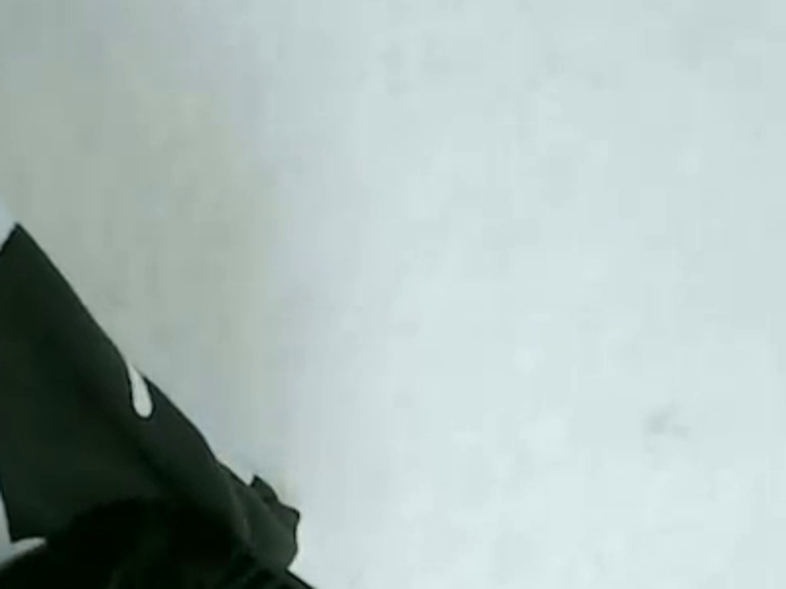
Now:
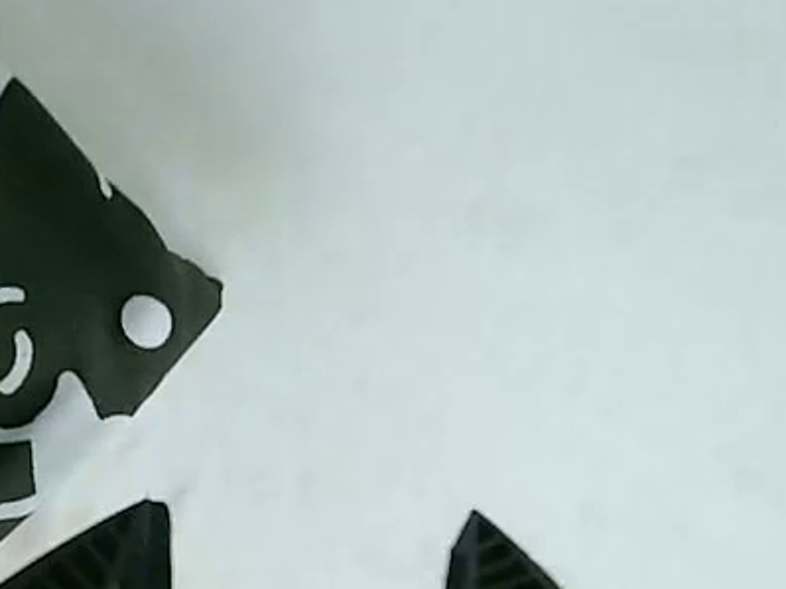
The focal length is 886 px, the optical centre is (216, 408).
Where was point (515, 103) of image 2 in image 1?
[704, 235]
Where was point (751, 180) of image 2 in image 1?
out of view
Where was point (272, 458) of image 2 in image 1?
out of view
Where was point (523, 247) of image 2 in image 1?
[709, 434]
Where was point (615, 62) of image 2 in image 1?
out of view
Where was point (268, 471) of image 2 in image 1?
out of view
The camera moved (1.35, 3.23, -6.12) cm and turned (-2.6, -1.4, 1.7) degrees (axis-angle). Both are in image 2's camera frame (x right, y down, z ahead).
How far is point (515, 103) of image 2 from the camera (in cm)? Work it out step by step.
Same point in image 1: (704, 235)
Lens distortion: small
Corrected for the turn = (704, 235) rotated by (2.6, 1.4, -1.7) degrees = (732, 175)
Disparity in x = 732 − 515 = 217 px
Pixels from centre = 732 − 216 = 516 px
Depth = (focal length × move right − pixels from centre × move ahead) / disparity = (886 × 1.35 − 516 × (-6.12)) / 217 = (1196.1 − (-3157.92)) / 217 = 4354.02 / 217 = 20.1 cm
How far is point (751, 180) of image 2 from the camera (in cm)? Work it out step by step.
Same point in image 1: out of view, so can't triangulate
Depth by eye ≈ 21.6 cm
